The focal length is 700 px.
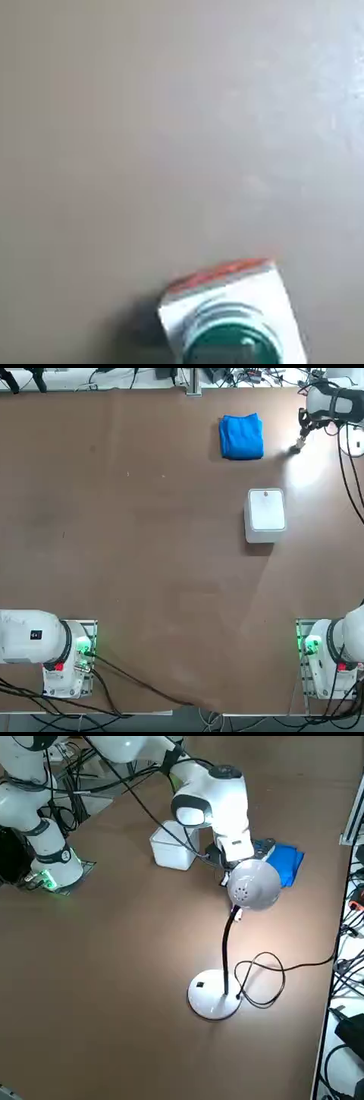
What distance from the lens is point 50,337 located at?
253 millimetres

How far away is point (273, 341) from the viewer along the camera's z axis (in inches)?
7.32

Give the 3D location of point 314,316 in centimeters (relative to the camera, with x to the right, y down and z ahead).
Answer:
(4.7, 4.8, 24.5)

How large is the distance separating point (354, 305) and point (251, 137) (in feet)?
0.230

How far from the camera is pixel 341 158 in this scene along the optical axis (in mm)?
241

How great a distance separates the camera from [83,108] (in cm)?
24.7

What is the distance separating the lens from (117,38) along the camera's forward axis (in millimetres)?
244

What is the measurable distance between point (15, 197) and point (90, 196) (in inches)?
1.06

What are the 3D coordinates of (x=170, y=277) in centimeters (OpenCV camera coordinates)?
(-0.3, 3.4, 24.9)

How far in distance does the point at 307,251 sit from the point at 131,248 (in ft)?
0.204

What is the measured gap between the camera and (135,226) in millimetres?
248

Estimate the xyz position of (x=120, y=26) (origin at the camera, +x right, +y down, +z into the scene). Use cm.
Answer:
(-2.1, -5.5, 24.4)

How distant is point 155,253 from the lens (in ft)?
0.815

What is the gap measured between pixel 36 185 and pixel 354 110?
0.115 metres

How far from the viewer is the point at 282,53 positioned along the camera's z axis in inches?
9.45

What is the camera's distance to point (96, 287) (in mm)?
251

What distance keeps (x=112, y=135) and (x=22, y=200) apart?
0.129 ft

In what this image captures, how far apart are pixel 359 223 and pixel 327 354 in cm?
4.8
